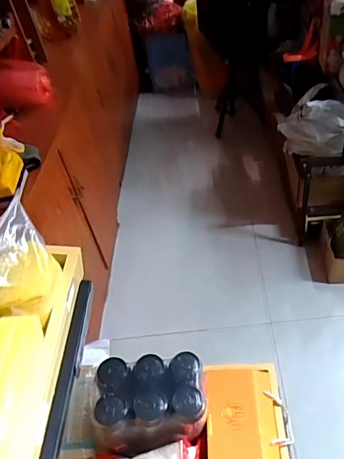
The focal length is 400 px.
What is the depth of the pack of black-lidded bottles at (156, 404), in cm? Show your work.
Edge pixels: (93, 405), (207, 405)
Real size ≈ 20.9 cm
Apparent size = 207 - 93 = 114 px
Distance from the camera = focal length * real size / apparent size = 400 * 20.9 / 114 = 73.3 cm
